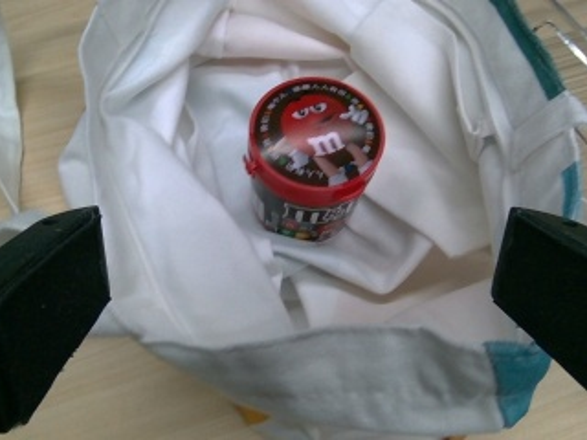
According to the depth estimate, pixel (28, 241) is 7.2 cm from the camera.
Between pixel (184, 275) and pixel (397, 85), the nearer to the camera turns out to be pixel (184, 275).
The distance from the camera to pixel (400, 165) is 26.0 cm.
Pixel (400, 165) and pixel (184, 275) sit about 15.7 cm from each other.
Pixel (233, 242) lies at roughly 18.4 cm from the camera.
